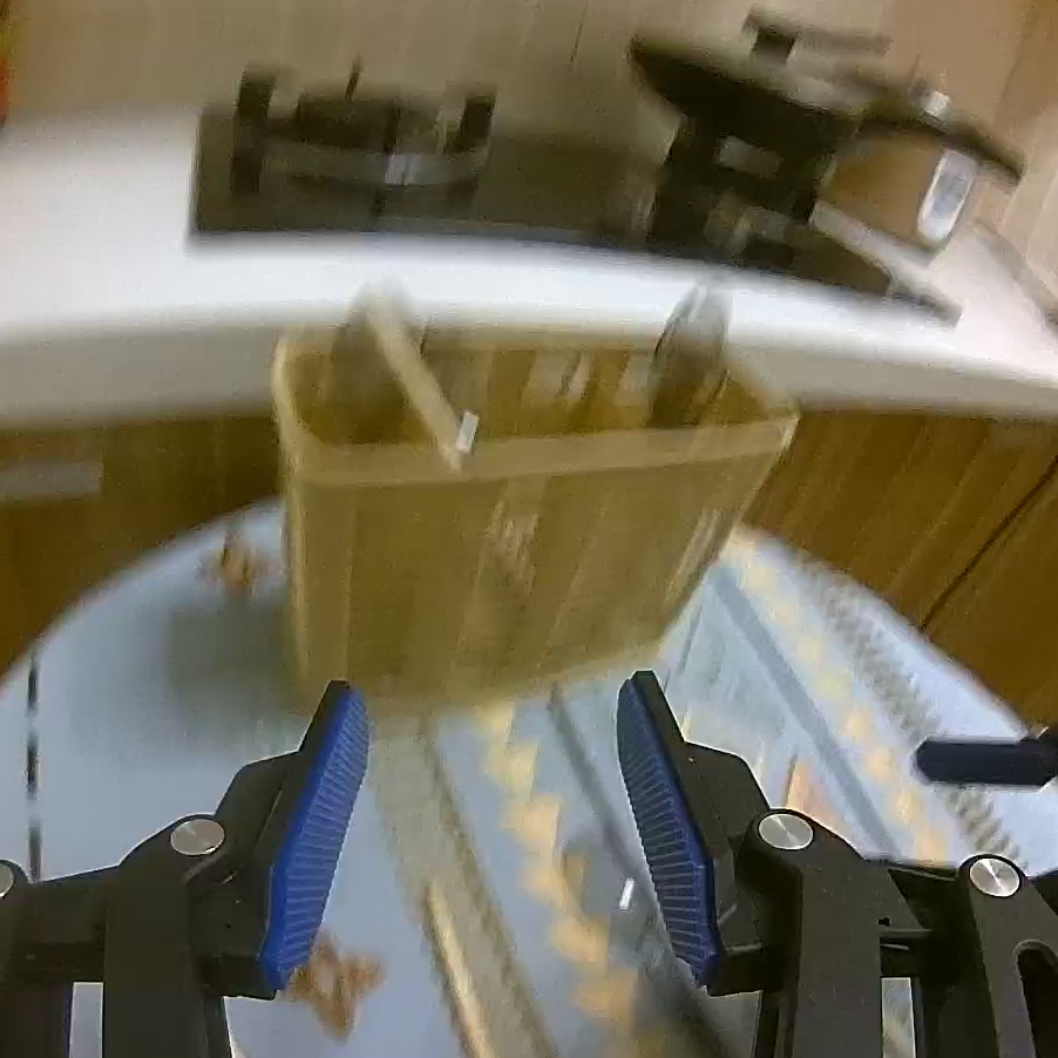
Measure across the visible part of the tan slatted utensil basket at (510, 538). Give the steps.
Real size ~ 15.0 cm
Edges: (490, 697), (542, 337)
Apparent size = sqrt((542 - 490)**2 + (697 - 337)**2) = 364 px
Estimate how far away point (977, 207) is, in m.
1.11
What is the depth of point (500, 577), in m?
0.25
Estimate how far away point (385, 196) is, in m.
0.46
